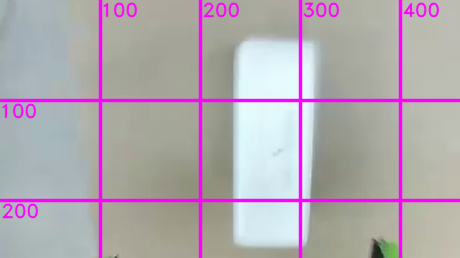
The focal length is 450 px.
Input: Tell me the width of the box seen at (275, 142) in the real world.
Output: around 5.0 cm
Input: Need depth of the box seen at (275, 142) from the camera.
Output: around 27.4 cm
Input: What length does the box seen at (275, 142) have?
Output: around 13.4 cm
